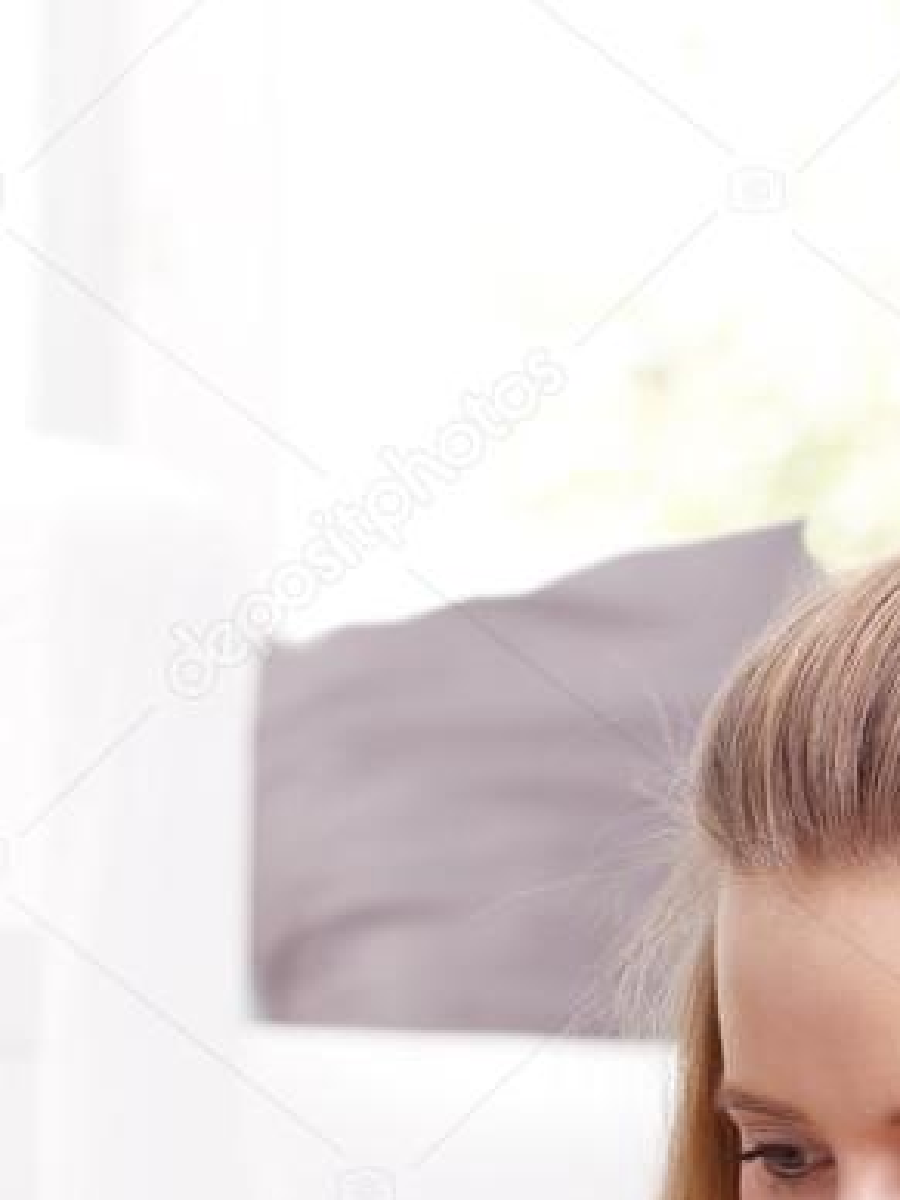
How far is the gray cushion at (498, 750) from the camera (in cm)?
400.3
